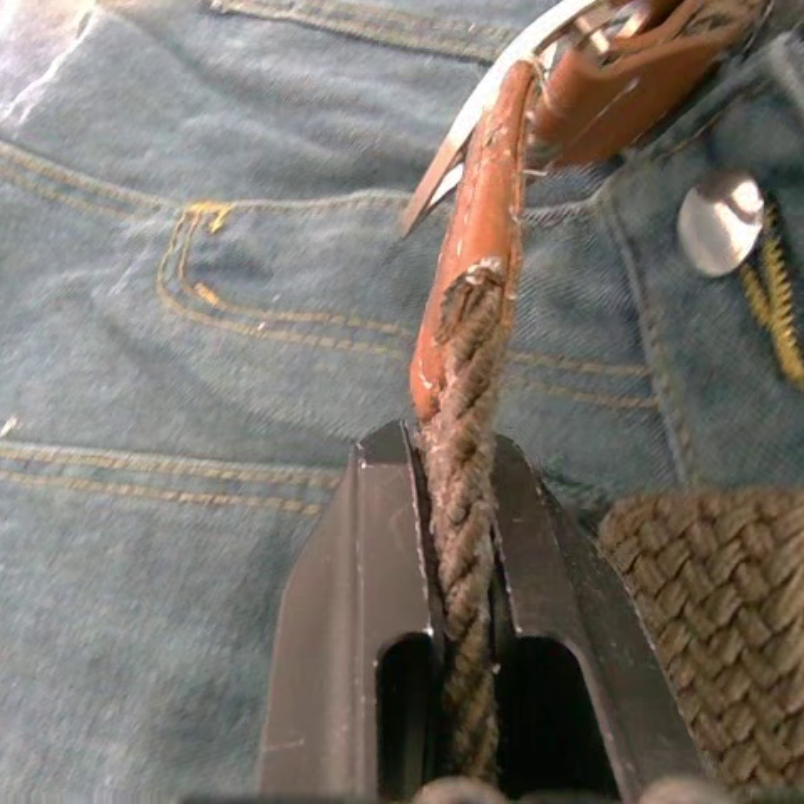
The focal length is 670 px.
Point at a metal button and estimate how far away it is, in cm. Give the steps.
Pixel: (719, 220)
Opposite edges: (677, 225), (762, 225)
Size in pixels = 762 − 677 = 85 px
Real size ≈ 1.4 cm
Distance from the camera = focal length × real size / size in pixels = 670 × 1.4 / 85 = 11.0 cm
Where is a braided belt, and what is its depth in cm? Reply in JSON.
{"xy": [463, 386], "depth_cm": 6.8}
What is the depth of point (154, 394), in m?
0.16
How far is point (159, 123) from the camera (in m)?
0.21
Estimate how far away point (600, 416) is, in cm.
11.6
